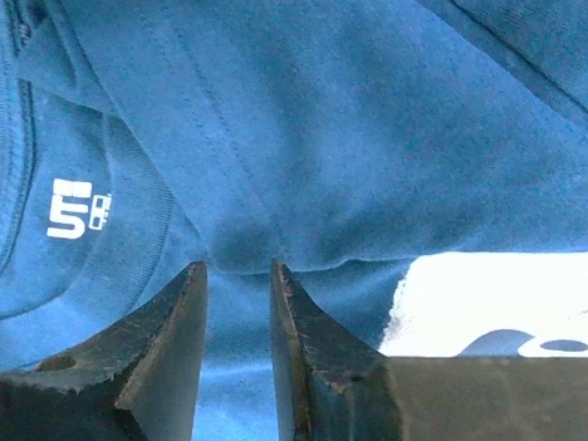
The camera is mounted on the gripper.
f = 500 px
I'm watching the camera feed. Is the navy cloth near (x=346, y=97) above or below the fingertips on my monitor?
above
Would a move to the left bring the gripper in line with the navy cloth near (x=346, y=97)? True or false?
false
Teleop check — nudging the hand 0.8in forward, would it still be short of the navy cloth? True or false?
true
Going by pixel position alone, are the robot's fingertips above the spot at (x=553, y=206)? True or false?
false
